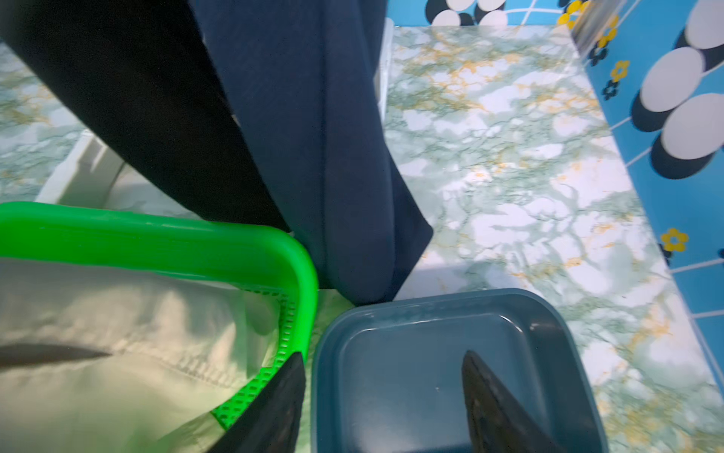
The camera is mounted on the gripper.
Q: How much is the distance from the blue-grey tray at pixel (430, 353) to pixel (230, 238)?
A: I get 24cm.
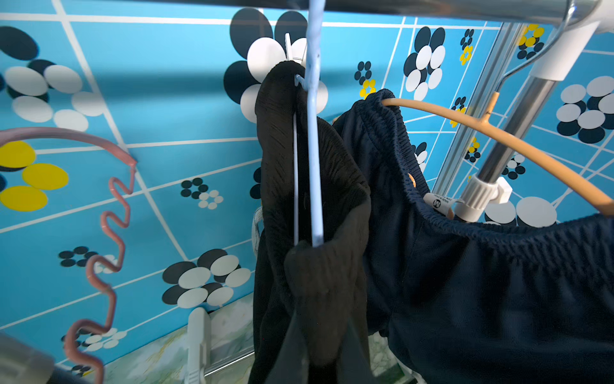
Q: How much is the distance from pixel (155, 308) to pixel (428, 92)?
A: I get 72cm.
